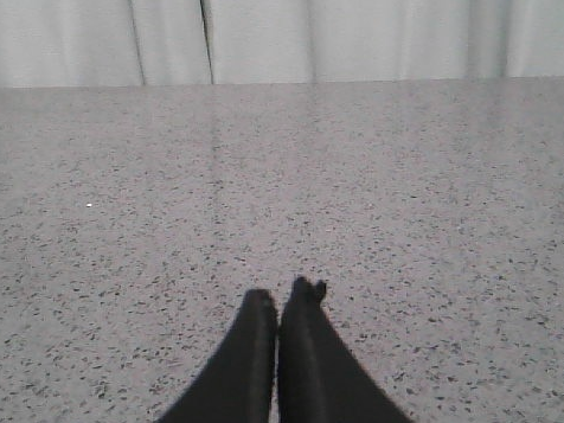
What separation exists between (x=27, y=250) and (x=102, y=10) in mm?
327

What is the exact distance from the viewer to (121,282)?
295 millimetres

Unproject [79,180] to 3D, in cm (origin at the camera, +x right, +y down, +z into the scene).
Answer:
(-14.0, -2.2, 40.6)

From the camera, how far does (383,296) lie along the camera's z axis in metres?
0.279

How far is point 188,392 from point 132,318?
0.201 metres

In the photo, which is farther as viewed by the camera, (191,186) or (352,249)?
(191,186)

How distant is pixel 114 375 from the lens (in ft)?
0.784

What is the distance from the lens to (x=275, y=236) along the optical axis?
33.1cm

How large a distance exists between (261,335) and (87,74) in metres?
0.566

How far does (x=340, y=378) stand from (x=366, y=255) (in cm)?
23.0

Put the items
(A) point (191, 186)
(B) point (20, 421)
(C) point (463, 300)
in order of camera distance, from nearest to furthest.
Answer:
(B) point (20, 421), (C) point (463, 300), (A) point (191, 186)

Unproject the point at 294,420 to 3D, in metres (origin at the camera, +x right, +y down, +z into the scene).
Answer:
(0.002, 0.031, 0.091)

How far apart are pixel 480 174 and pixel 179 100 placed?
299 mm

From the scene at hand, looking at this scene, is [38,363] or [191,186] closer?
[38,363]

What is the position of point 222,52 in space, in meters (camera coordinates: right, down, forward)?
(-0.061, -0.161, 0.583)

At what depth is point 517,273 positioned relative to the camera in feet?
0.961

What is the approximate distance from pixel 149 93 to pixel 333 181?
0.902ft

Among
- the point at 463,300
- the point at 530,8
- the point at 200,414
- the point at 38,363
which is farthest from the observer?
the point at 530,8

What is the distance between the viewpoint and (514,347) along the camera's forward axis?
24.7 centimetres

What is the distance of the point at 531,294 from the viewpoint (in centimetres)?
27.8

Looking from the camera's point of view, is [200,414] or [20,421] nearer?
[200,414]

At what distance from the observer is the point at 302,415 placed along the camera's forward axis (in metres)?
0.080

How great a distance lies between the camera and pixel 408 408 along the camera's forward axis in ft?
0.724
